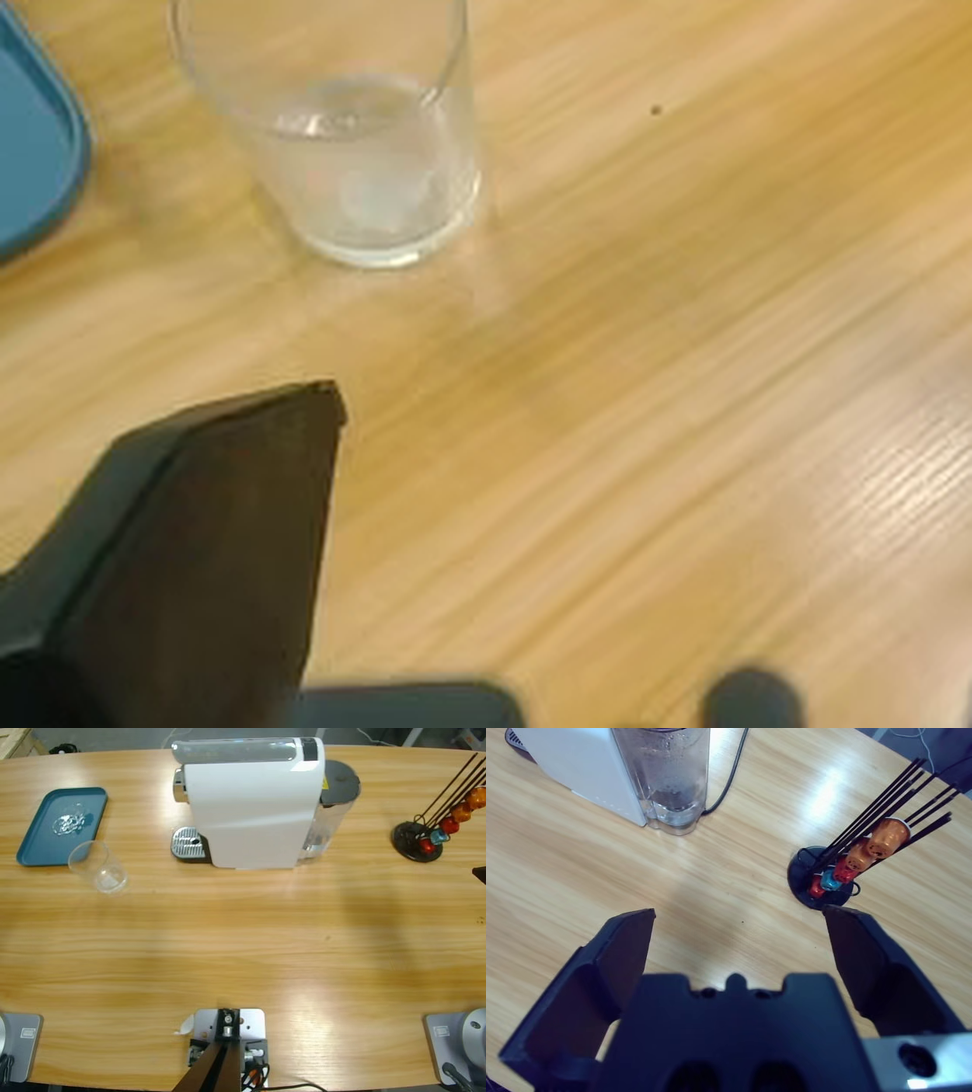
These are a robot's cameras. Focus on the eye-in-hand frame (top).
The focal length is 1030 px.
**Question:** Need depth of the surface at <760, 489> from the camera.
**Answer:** Approx. 32 centimetres.

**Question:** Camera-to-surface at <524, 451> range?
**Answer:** Approx. 33 centimetres.

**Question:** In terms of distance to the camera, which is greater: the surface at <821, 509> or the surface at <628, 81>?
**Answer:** The surface at <628, 81>.

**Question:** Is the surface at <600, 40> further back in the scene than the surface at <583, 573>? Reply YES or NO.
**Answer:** YES.

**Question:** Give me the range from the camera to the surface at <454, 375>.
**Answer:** Approx. 34 centimetres.

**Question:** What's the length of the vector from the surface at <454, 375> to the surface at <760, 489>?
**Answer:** Approx. 10 centimetres.

